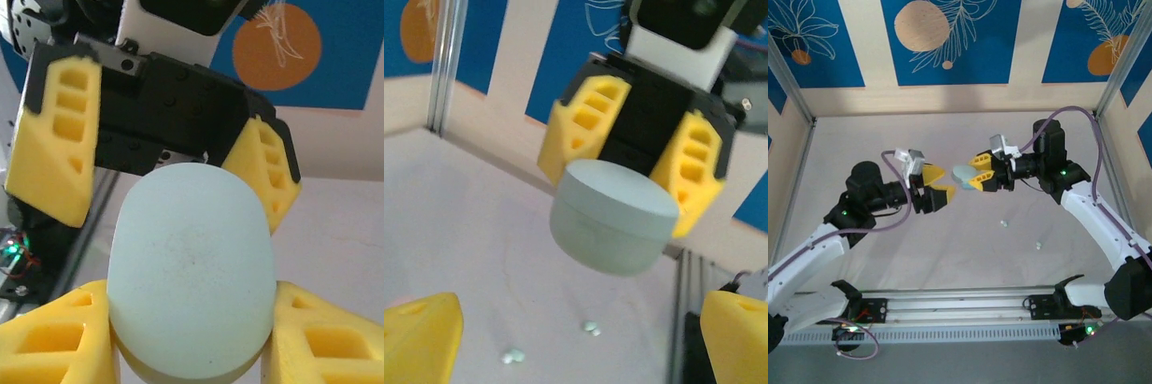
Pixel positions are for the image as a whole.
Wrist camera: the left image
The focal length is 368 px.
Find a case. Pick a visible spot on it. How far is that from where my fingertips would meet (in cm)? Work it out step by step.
Where the fingertips would meet: pixel (194, 305), depth ≈ 9.4 cm
Case: pixel (191, 276), depth ≈ 8.1 cm
Ahead = object depth - fingertip depth = 8.1 - 9.4 = -1.3 cm
Right of the fingertips ≈ -0.1 cm
Down from the fingertips ≈ -1.1 cm
Straight-line distance = sqrt(ahead^2 + right^2 + down^2) = sqrt((-1.3)^2 + (-0.1)^2 + (-1.1)^2) = 1.7 cm
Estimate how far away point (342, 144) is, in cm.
76.9
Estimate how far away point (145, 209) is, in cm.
9.4
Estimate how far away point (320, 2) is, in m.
0.629
